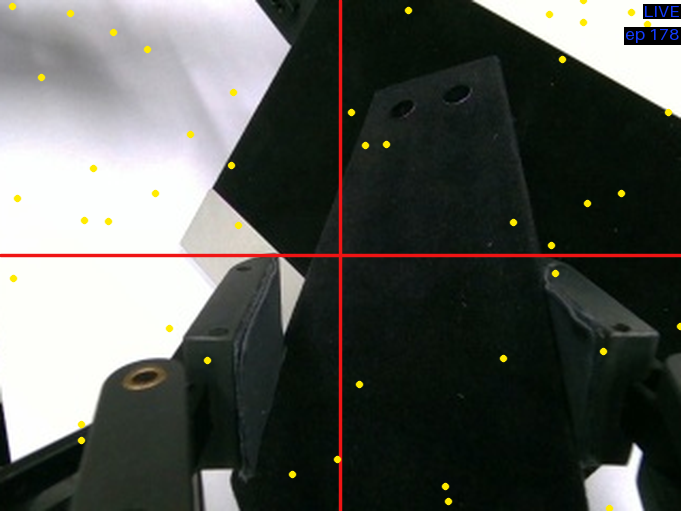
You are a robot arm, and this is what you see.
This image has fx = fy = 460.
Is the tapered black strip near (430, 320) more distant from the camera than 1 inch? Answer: Yes.
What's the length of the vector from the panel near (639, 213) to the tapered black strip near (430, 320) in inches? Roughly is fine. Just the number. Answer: 2
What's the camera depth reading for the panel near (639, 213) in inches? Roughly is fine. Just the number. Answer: 4
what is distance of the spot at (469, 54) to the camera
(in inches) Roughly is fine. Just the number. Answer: 5
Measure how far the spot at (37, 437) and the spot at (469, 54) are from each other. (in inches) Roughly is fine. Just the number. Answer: 7
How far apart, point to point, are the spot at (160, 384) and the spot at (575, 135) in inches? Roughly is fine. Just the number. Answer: 4
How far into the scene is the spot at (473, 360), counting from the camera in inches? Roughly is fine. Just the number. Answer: 3
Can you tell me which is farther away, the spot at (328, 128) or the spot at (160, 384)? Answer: spot at (328, 128)
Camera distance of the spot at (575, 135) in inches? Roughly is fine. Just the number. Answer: 4
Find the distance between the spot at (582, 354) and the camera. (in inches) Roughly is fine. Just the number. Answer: 3
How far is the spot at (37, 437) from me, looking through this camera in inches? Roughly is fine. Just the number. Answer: 6
